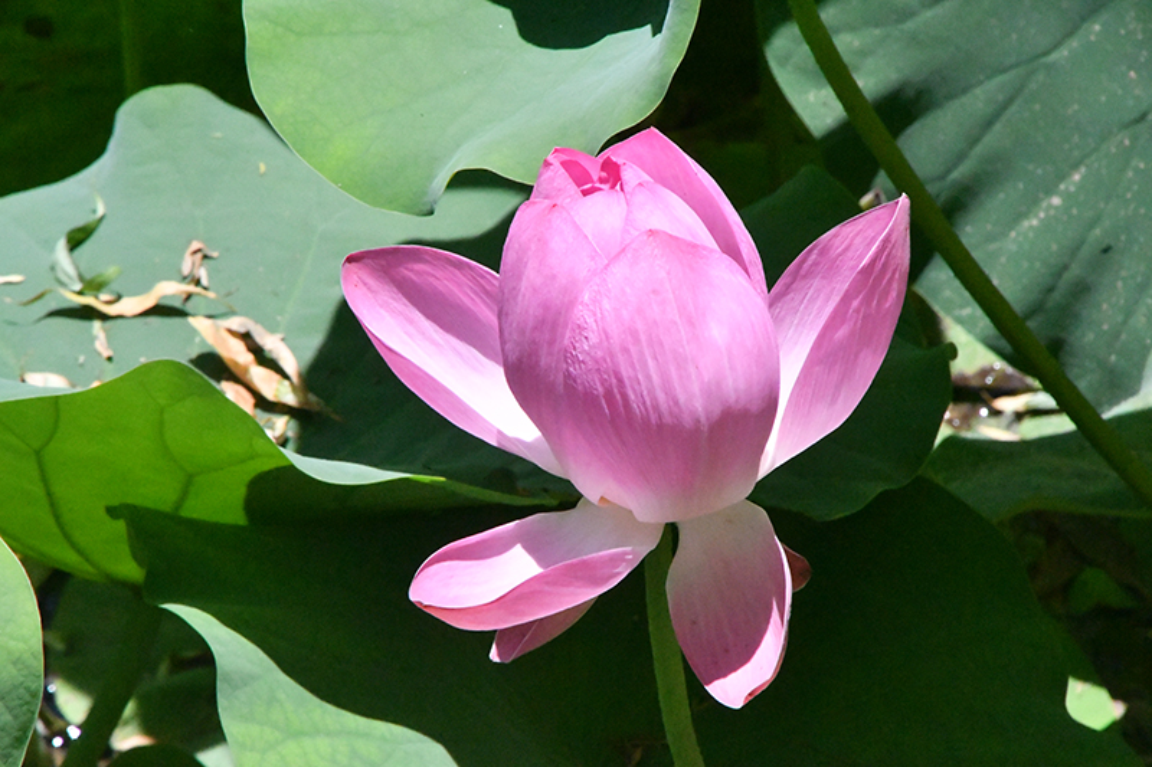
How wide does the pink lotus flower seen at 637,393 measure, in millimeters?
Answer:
Somewhere near 145 millimeters.
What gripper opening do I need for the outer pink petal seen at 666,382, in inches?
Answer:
I'd say 2.9 inches.
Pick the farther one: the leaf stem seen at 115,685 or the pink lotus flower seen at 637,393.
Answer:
The leaf stem is more distant.
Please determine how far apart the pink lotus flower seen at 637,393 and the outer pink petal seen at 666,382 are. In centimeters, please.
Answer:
~0.9 centimeters
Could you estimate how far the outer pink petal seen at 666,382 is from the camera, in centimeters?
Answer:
I'd estimate 43.1 centimeters.
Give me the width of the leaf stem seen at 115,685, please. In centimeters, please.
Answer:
The leaf stem seen at 115,685: about 1.3 centimeters.
